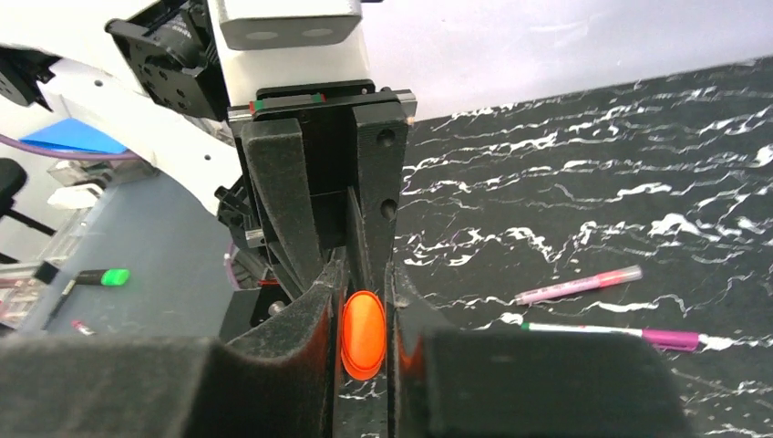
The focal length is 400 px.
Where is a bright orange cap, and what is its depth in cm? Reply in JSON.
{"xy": [363, 350], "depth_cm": 12.9}
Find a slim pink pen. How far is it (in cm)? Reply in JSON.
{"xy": [629, 274], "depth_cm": 38.1}
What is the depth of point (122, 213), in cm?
71.7
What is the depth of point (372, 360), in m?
0.130
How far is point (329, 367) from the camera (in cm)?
10.8
